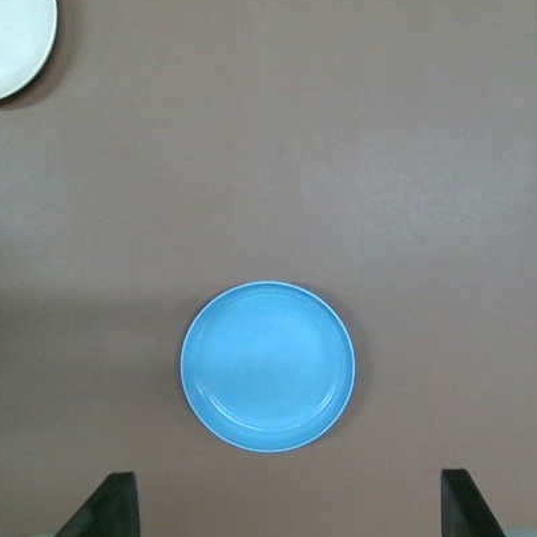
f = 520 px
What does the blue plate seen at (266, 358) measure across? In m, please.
I'd say 0.198 m.
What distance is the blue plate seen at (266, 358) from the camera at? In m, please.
About 0.599 m.
